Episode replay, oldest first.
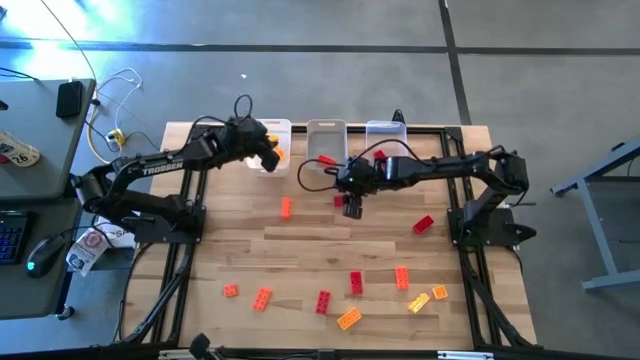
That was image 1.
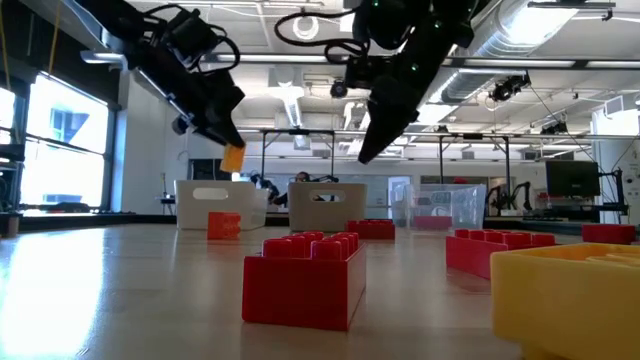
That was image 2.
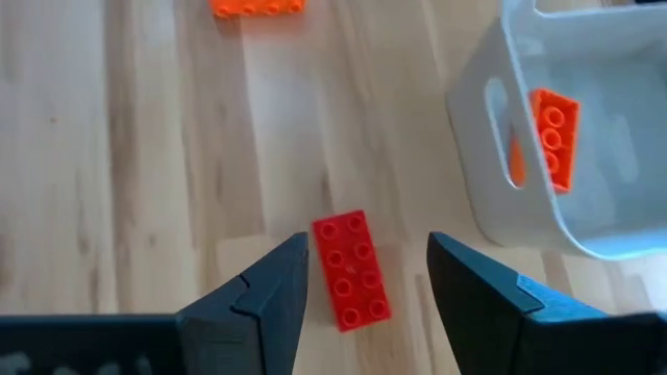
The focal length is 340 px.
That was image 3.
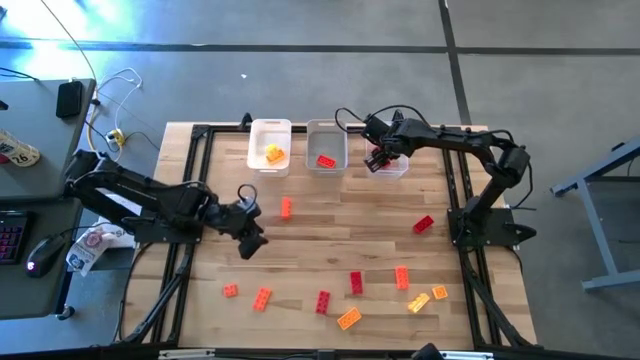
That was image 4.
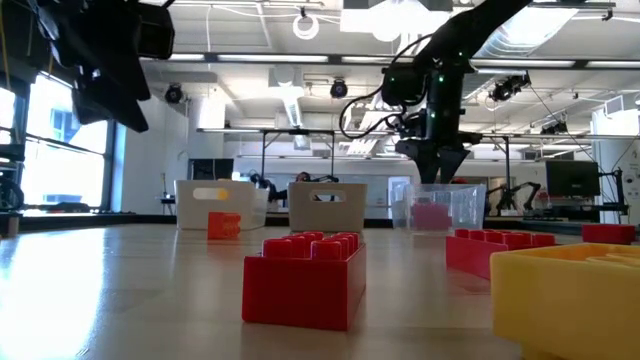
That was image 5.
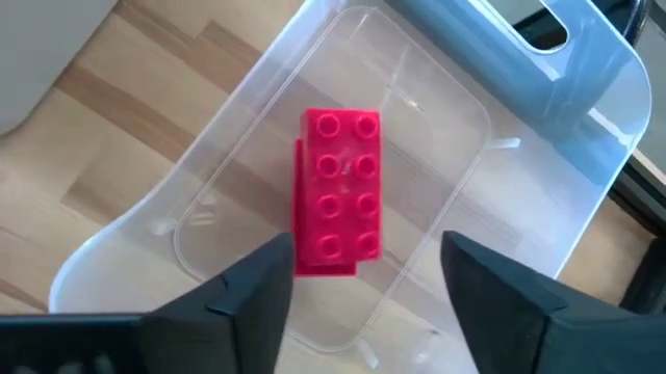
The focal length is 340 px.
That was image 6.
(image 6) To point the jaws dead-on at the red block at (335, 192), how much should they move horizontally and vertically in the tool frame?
12 mm left, then 11 mm up
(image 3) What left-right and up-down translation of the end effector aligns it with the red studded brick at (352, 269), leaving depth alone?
3 mm left, then 55 mm down
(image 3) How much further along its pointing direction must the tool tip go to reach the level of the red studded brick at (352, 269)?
67 mm
